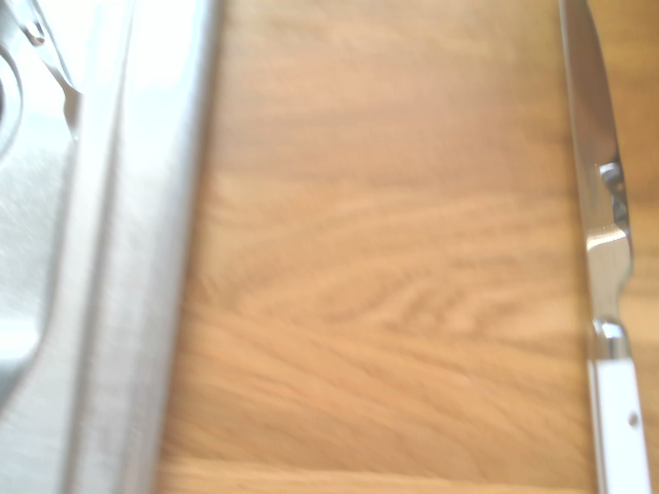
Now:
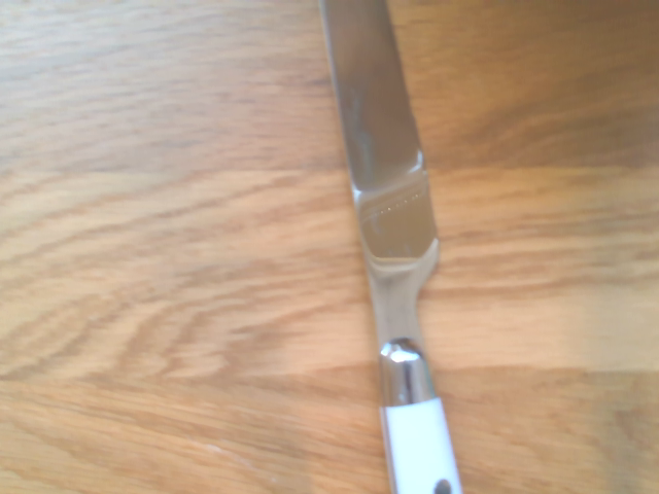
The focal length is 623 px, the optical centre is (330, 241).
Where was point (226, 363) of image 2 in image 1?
[476, 324]
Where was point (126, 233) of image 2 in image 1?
[413, 230]
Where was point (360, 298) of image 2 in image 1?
[574, 289]
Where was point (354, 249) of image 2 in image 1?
[572, 255]
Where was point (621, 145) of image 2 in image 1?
out of view
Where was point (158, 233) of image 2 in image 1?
[435, 232]
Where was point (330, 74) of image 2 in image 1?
[563, 131]
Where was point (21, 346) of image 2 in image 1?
[340, 298]
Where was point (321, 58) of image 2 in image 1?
[557, 119]
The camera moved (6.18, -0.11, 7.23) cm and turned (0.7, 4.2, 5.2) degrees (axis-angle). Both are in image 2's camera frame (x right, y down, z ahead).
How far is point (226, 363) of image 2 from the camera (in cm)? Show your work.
Match in image 1: (476, 324)
Lens distortion: small
Corrected for the turn = (476, 324) rotated by (-0.7, -4.2, -5.2) degrees = (436, 319)
Shift in x = 436 - 226 = 210 px
Pixels from centre = 436 - 330 = 106 px
Depth = (focal length · move right - pixels from centre · move ahead) / shift = (623 · 6.18 - 106 · 7.23) / 210 = (3850.14 - 766.38) / 210 = 3083.76 / 210 = 14.7 cm
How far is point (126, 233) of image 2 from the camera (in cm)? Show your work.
Match in image 1: (413, 230)
Lens distortion: small
Corrected for the turn = (413, 230) rotated by (-0.7, -4.2, -5.2) degrees = (366, 232)
Shift in x = 366 - 126 = 240 px
Pixels from centre = 366 - 330 = 36 px
Depth = (focal length · move right - pixels from centre · move ahead) / shift = (623 · 6.18 - 36 · 7.23) / 240 = (3850.14 - 260.28) / 240 = 3589.86 / 240 = 15.0 cm
